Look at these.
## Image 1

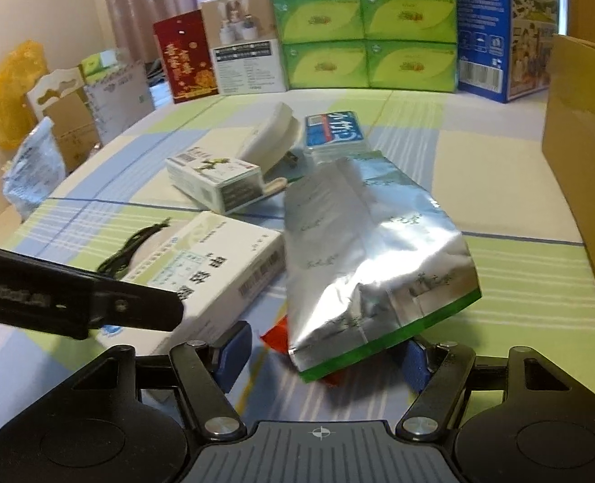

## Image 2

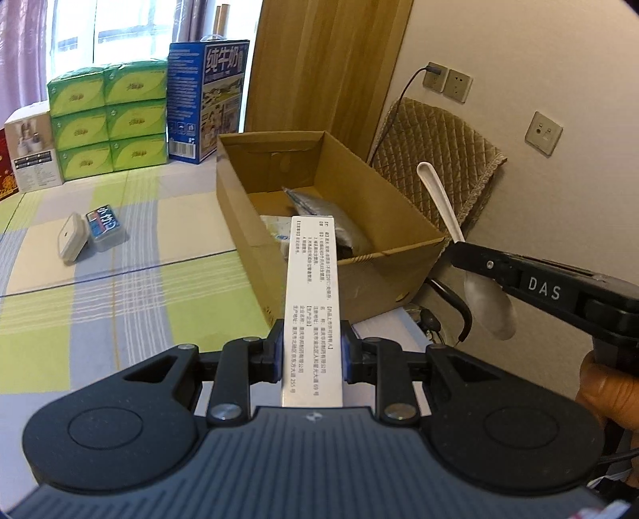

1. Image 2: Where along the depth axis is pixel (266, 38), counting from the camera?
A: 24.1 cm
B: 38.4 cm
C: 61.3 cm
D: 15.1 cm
C
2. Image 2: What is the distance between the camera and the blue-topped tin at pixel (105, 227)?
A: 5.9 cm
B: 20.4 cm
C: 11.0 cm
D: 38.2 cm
D
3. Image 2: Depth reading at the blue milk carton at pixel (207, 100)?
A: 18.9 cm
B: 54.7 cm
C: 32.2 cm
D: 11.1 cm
B
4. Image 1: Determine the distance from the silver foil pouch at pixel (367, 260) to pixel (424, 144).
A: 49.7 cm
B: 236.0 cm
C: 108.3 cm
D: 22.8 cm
D
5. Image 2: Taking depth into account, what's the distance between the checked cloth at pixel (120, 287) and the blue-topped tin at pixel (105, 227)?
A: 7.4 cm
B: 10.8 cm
B
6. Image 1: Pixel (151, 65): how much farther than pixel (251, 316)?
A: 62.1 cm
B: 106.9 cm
B
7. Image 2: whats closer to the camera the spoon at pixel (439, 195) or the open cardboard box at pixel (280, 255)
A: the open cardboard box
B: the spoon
B
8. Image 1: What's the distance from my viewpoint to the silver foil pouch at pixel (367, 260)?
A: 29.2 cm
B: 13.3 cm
B
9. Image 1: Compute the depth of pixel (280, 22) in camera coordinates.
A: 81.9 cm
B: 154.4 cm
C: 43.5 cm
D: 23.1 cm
C
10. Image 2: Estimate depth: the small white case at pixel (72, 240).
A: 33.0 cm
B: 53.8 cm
A
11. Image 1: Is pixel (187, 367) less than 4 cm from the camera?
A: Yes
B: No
B
